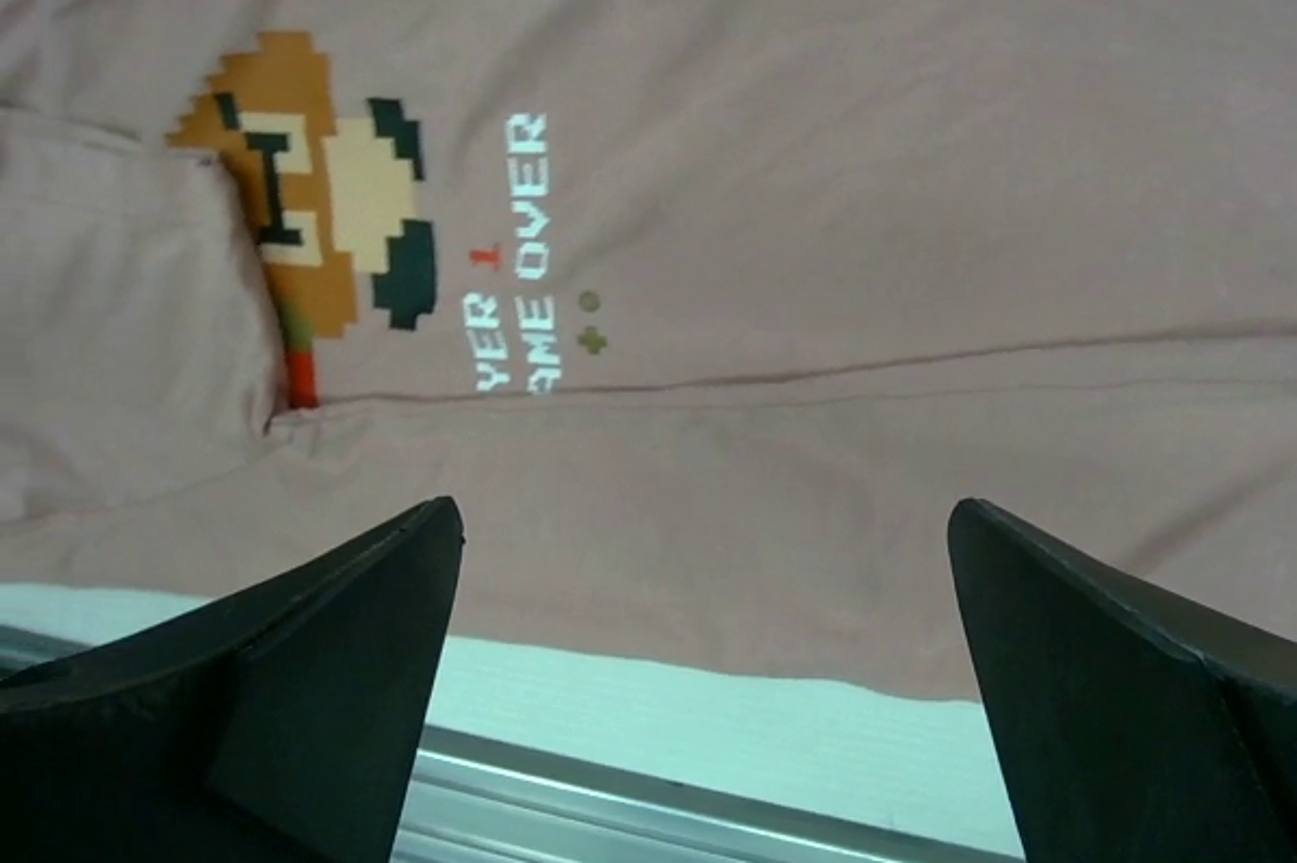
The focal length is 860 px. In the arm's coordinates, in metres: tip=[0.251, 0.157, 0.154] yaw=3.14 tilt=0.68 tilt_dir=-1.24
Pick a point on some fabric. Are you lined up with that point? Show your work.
Fabric: at (716, 228)
Where the gripper would land if it went straight down: (818, 370)
Gap right in the image ~ -0.034 m
Gap up in the image ~ 0.045 m
Image right, in the arm's axes = (cos(yaw), sin(yaw)) = (cos(3.14), sin(3.14)) = (-1.000, 0.002)
Image up, in the arm's axes = (-sin(yaw), cos(yaw)) = (-0.002, -1.000)
Move = gap right * image right + gap up * image up = -0.034 * (-1.000, 0.002) + 0.045 * (-0.002, -1.000) = (0.034, -0.045) m
Target = tip + move = (0.251, 0.157) + (0.034, -0.045) = (0.285, 0.112) m
Length of the move = sqrt(0.034**2 + (-0.045)**2) = 0.056 m
Lined up (within 0.02 m)? 0.056 >= 0.02, so no
